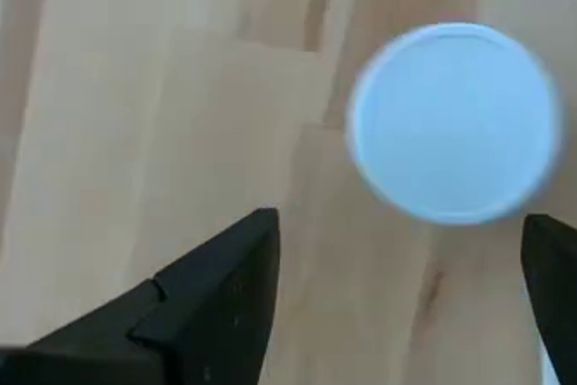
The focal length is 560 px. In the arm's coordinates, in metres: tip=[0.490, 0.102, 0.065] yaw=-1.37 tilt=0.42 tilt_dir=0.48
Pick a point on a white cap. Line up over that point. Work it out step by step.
White cap: at (455, 105)
Going straight down, the gripper lands at: (417, 221)
Error right in the image ≈ 0.008 m
Error up in the image ≈ 0.025 m
Image right, in the arm's axes = (cos(yaw), sin(yaw)) = (cos(-1.37), sin(-1.37)) = (0.199, -0.980)
Image up, in the arm's axes = (-sin(yaw), cos(yaw)) = (0.980, 0.199)
Move = error right × image right + error up × image up = 0.008 × (0.199, -0.980) + 0.025 × (0.980, 0.199) = (0.026, -0.003) m
Target = tip + move = (0.490, 0.102) + (0.026, -0.003) = (0.516, 0.099) m
Length of the move = √(0.026² + (-0.003)²) = 0.026 m
Lined up before the move (within 0.02 m)? 0.026 ≥ 0.02, so no
